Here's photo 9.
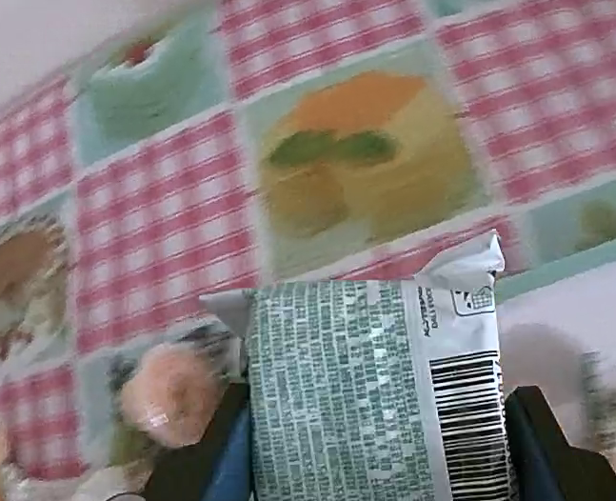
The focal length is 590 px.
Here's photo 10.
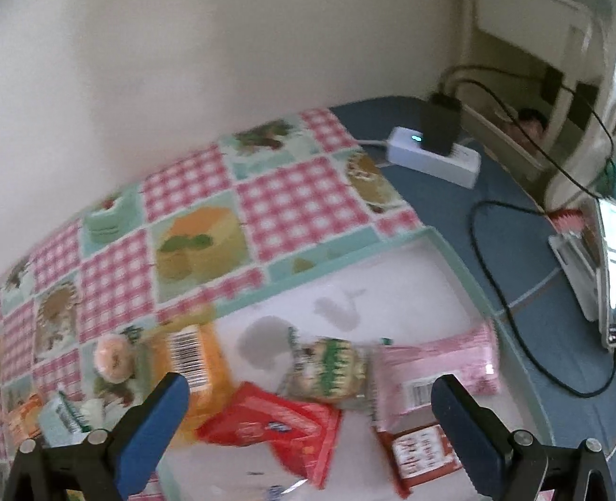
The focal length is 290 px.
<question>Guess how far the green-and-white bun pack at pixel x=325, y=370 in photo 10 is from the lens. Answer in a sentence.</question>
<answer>Relative to the camera, the green-and-white bun pack at pixel x=325, y=370 in photo 10 sits at a depth of 7.8 inches.</answer>
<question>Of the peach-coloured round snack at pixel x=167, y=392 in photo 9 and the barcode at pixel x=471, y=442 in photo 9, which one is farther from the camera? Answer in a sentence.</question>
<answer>Checking the barcode at pixel x=471, y=442 in photo 9 against the peach-coloured round snack at pixel x=167, y=392 in photo 9, the farther from the camera turns out to be the peach-coloured round snack.</answer>
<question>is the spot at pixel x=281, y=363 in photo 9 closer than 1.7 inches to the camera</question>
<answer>Nope</answer>
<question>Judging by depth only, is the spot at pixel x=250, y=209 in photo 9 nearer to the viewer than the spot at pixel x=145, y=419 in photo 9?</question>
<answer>Nope</answer>
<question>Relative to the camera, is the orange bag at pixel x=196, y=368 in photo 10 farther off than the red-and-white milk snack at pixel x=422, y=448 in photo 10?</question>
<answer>Yep</answer>
